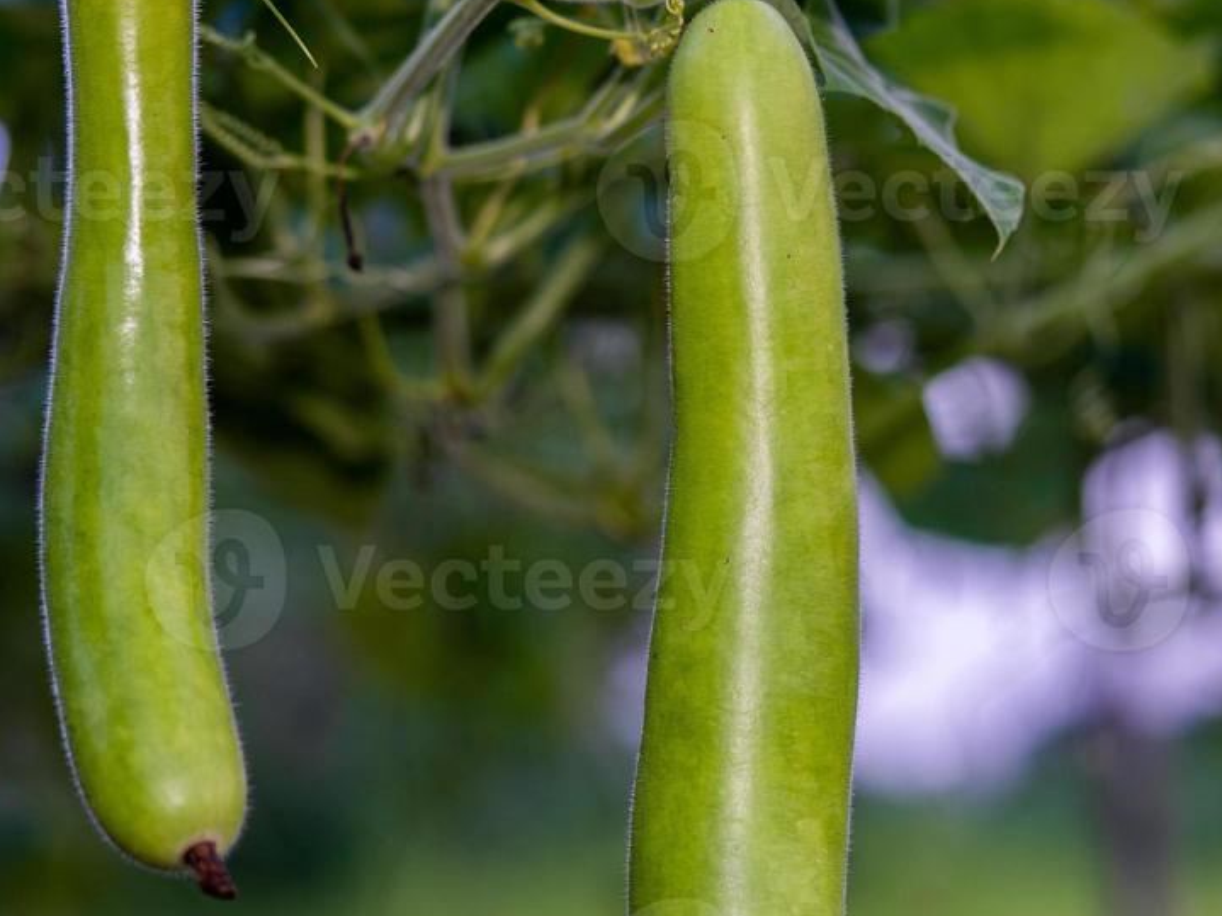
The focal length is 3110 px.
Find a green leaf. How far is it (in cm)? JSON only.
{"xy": [1046, 72], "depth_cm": 132.0}
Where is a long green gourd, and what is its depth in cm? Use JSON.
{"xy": [748, 668], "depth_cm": 85.3}
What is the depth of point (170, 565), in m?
0.840
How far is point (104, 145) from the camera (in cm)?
86.0
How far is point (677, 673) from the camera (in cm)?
85.8
